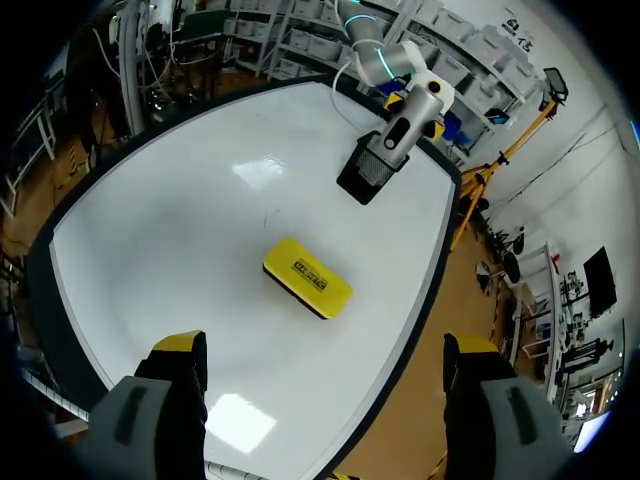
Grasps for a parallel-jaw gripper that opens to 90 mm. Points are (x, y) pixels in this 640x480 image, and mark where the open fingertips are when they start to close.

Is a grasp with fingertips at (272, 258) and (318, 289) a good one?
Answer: No

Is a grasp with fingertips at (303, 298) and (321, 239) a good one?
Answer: No

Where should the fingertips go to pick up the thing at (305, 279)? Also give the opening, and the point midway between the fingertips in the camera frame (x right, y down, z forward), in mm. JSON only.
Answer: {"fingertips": [[301, 320], [319, 256]], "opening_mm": 90, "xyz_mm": [-18, 53, 262]}

